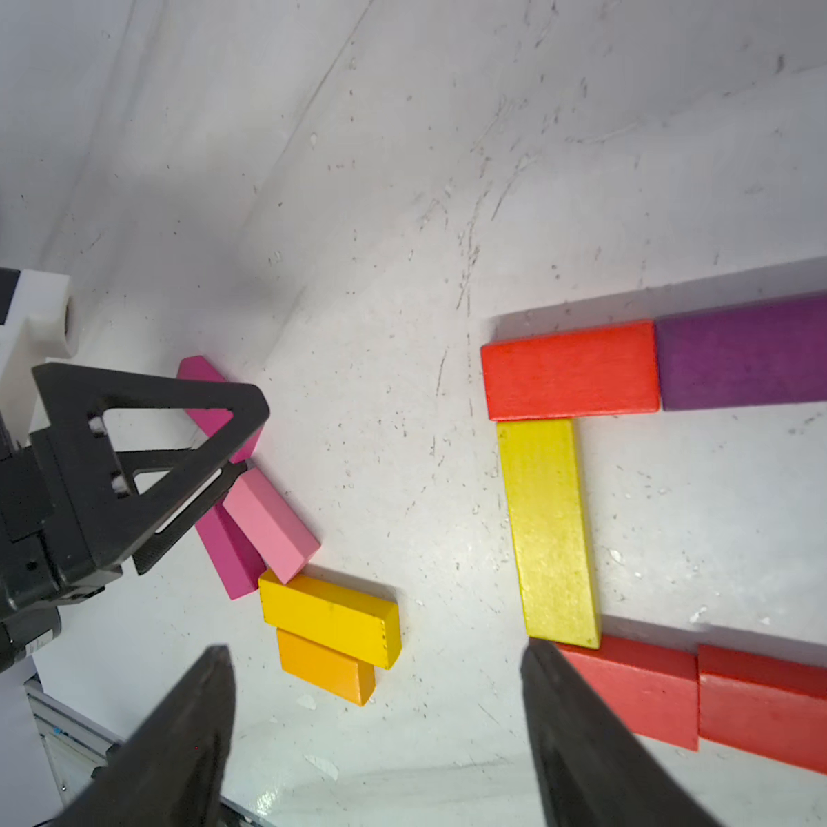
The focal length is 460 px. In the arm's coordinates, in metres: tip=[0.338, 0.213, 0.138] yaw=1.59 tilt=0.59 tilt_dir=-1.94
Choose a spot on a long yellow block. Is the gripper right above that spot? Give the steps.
Long yellow block: pixel (550, 533)
Going straight down, the gripper lands at: (522, 479)
Offset right in the image: about 0.013 m
Offset up in the image: about -0.019 m
Image right, in the arm's axes = (cos(yaw), sin(yaw)) = (cos(1.59), sin(1.59)) = (-0.019, 1.000)
Image up, in the arm's axes = (-sin(yaw), cos(yaw)) = (-1.000, -0.019)
Move = offset right * image right + offset up * image up = 0.013 * (-0.019, 1.000) + (-0.019) * (-1.000, -0.019) = (0.019, 0.013) m
Goal = tip + move = (0.338, 0.213) + (0.019, 0.013) = (0.357, 0.226) m
Length of the move = sqrt(0.019^2 + 0.013^2) = 0.023 m
Lined up (within 0.02 m)? 0.023 >= 0.02, so no
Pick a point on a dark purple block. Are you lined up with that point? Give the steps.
Dark purple block: pixel (787, 348)
Going straight down, the gripper lands at: (522, 479)
Offset right in the image: about 0.072 m
Offset up in the image: about 0.055 m
Image right, in the arm's axes = (cos(yaw), sin(yaw)) = (cos(1.59), sin(1.59)) = (-0.019, 1.000)
Image up, in the arm's axes = (-sin(yaw), cos(yaw)) = (-1.000, -0.019)
Move = offset right * image right + offset up * image up = 0.072 * (-0.019, 1.000) + 0.055 * (-1.000, -0.019) = (-0.056, 0.071) m
Goal = tip + move = (0.338, 0.213) + (-0.056, 0.071) = (0.282, 0.284) m
Length of the move = sqrt((-0.056)^2 + 0.071^2) = 0.090 m
Lined up (within 0.02 m)? 0.090 >= 0.02, so no
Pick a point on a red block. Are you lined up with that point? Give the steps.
Red block: pixel (570, 370)
Going straight down, the gripper lands at: (522, 479)
Offset right in the image: about 0.014 m
Offset up in the image: about 0.043 m
Image right, in the arm's axes = (cos(yaw), sin(yaw)) = (cos(1.59), sin(1.59)) = (-0.019, 1.000)
Image up, in the arm's axes = (-sin(yaw), cos(yaw)) = (-1.000, -0.019)
Move = offset right * image right + offset up * image up = 0.014 * (-0.019, 1.000) + 0.043 * (-1.000, -0.019) = (-0.043, 0.013) m
Goal = tip + move = (0.338, 0.213) + (-0.043, 0.013) = (0.295, 0.226) m
Length of the move = sqrt((-0.043)^2 + 0.013^2) = 0.045 m
Lined up (within 0.02 m)? 0.045 >= 0.02, so no
